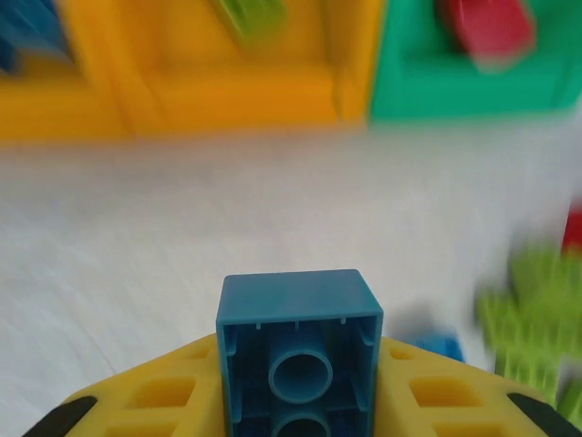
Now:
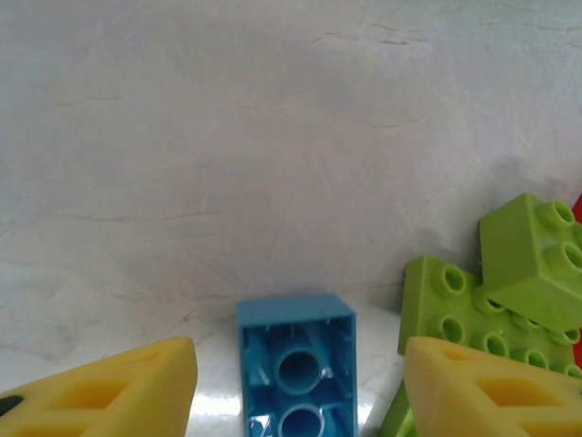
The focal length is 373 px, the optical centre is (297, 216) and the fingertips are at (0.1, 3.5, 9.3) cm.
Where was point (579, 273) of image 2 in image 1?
[563, 280]
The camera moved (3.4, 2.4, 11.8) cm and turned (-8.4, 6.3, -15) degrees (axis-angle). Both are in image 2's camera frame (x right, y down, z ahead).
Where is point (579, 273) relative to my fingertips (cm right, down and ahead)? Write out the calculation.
Same point in image 1: (563, 280)
Lens distortion: small
Without the rotation = (563, 280) rotated by (8.4, -6.3, 15) degrees = (484, 278)
Disparity in x = 484 − 579 = -95 px
Pixels from centre = 484 − 297 = 187 px
Depth = (focal length × move right − pixels from centre × move ahead) ÷ disparity = (373 × 3.4 − 187 × 11.8) ÷ (-95) = (1268.2 − 2206.6) ÷ (-95) = -938.4 ÷ (-95) = 9.9 cm
Right of the camera = (x − centre x) × depth ÷ focal length = (579 − 297) × 9.9 ÷ 373 = 7.5 cm
Down from the camera = (y − centre y) × depth ÷ focal length = (273 − 216) × 9.9 ÷ 373 = 1.5 cm
Offset = (right, down, depth) − fingertips = (7.5, 1.5, 9.9) − (0.1, 3.5, 9.3) = (7.4, -2.0, 0.6) cm
Between the fingers? no
